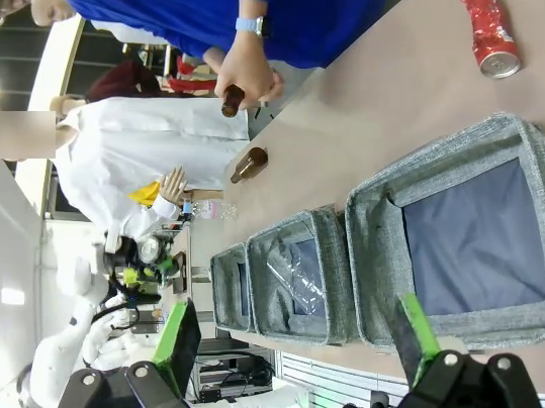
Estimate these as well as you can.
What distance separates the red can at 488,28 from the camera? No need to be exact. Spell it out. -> Three hundred forty-five millimetres
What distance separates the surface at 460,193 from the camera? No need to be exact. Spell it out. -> Four hundred fifteen millimetres
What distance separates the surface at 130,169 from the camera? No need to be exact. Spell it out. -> One thousand two hundred twenty-one millimetres
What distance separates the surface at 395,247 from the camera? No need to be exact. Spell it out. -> Five hundred eight millimetres
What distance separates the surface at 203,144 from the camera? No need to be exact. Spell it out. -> One thousand two hundred eighty millimetres
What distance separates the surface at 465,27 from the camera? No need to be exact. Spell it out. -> Four hundred ten millimetres
